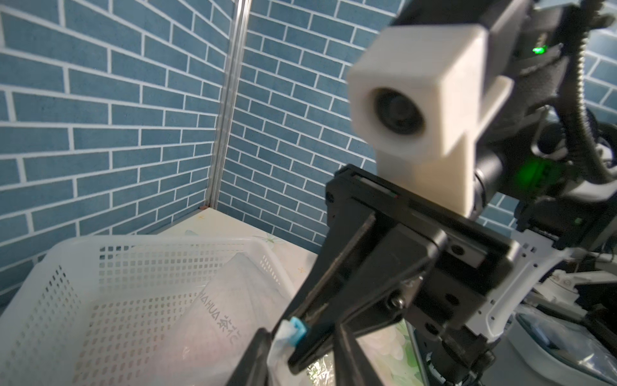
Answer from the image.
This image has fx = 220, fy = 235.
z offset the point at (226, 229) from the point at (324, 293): 57.1 cm
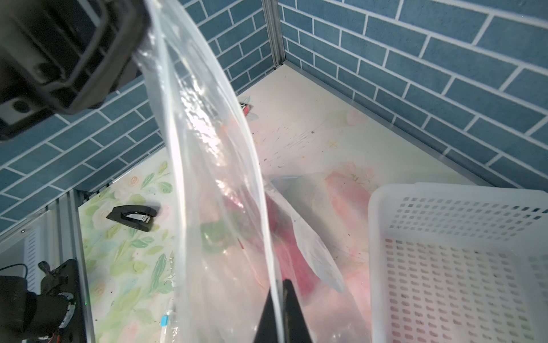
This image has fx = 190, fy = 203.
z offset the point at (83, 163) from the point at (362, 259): 17.5 cm
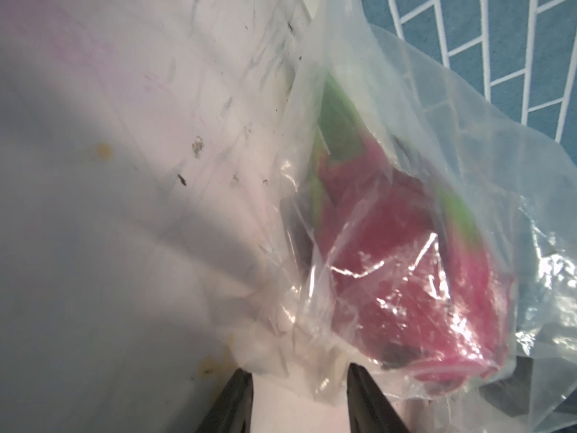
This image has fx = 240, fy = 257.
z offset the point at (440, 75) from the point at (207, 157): 21.1 cm
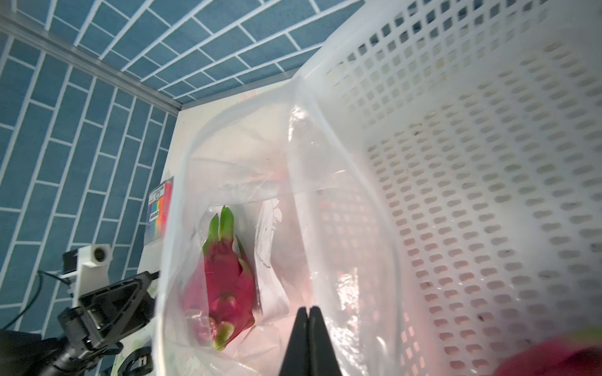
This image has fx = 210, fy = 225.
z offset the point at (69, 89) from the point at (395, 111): 26.0 cm
